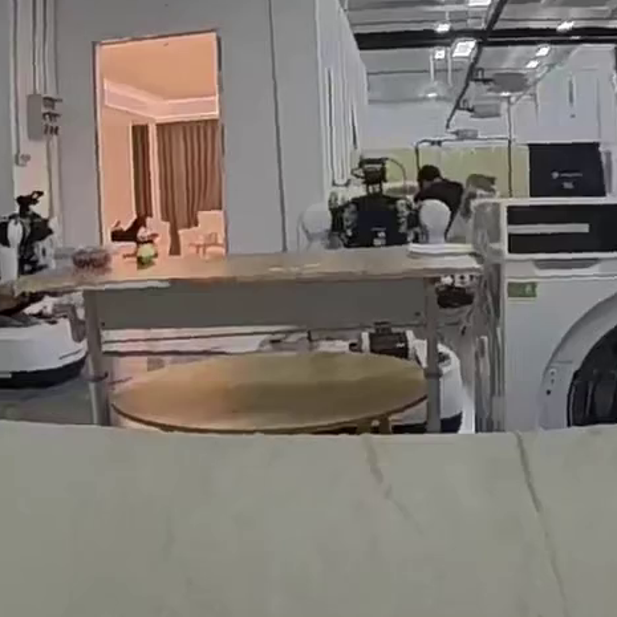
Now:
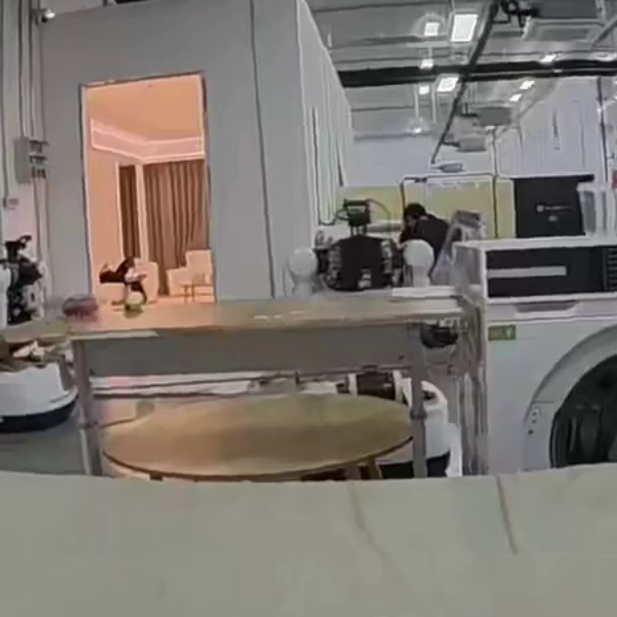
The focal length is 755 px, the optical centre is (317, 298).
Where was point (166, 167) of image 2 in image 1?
[180, 126]
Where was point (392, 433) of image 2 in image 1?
[406, 390]
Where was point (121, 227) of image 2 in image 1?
[133, 185]
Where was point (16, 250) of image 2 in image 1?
[27, 205]
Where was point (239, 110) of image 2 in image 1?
[254, 70]
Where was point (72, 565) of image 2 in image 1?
[79, 514]
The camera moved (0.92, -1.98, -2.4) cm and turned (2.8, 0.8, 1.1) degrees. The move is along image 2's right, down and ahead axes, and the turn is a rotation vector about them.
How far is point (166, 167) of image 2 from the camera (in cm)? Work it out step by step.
Match in image 1: (180, 126)
Lens distortion: small
Without the rotation = (180, 126) rotated by (-2.8, -0.8, -1.1) degrees = (168, 167)
Disparity in x = 168 − 166 = 2 px, too small to triangulate
Estimated depth ≈ 685.9 cm
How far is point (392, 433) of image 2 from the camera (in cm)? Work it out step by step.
Match in image 1: (406, 390)
Lens distortion: small
Without the rotation = (406, 390) rotated by (-2.8, -0.8, -1.1) degrees = (398, 426)
Disparity in y = 426 − 433 = -7 px, too small to triangulate
Estimated depth ≈ 166.2 cm
